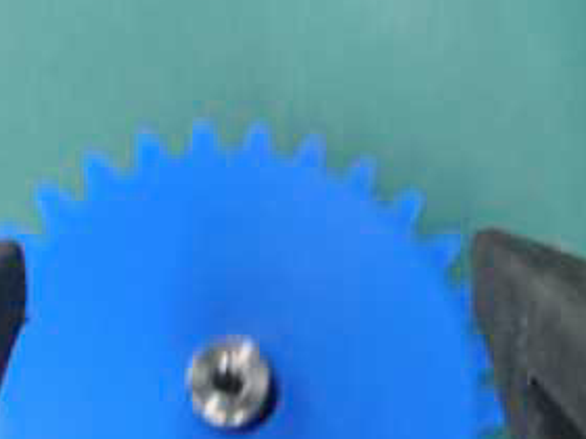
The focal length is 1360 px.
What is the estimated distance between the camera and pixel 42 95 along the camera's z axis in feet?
0.84

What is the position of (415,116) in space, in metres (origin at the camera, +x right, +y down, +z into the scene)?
(0.023, -0.020, 0.261)

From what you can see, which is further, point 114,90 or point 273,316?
point 114,90

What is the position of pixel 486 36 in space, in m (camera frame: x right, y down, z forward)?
(0.038, -0.036, 0.266)

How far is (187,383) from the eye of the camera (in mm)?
194

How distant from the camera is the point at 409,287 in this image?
0.20 metres

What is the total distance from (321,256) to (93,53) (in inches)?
3.17

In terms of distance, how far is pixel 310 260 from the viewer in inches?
7.98

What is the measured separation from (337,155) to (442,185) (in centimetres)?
2.0

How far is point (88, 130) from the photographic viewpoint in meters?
0.26

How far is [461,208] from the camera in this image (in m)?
0.26

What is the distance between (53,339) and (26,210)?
0.06 meters

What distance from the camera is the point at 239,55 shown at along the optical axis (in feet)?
0.86

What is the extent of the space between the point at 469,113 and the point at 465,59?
0.037 ft

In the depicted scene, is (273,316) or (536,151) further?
(536,151)

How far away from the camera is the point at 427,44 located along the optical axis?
10.43 inches

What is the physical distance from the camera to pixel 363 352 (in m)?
0.20

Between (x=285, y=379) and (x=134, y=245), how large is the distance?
0.03m

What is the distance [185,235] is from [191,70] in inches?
2.60

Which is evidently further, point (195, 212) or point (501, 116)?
point (501, 116)

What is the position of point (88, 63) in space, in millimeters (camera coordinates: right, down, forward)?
(-39, -30, 260)
